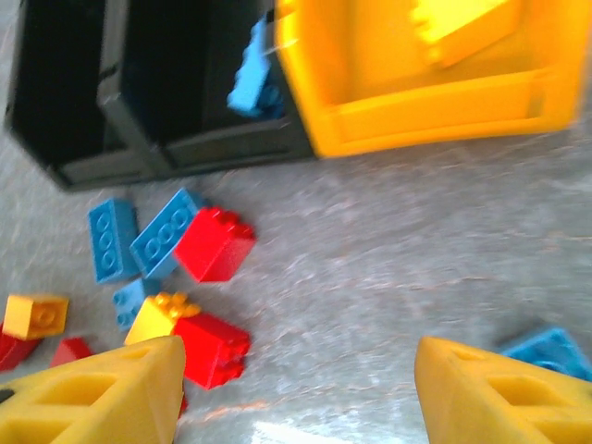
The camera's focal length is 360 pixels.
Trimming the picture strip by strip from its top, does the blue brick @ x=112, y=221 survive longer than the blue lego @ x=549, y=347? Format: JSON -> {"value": "no"}
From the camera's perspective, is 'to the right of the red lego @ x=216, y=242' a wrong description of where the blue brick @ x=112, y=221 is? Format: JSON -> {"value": "yes"}
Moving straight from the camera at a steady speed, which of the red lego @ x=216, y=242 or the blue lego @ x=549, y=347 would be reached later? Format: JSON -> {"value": "the red lego"}
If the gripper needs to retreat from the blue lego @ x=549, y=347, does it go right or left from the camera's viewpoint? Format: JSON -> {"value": "left"}
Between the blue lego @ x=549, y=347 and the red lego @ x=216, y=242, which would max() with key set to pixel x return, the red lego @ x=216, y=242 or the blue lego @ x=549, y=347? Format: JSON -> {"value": "the blue lego"}
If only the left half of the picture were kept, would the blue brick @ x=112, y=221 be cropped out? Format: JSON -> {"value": "no"}
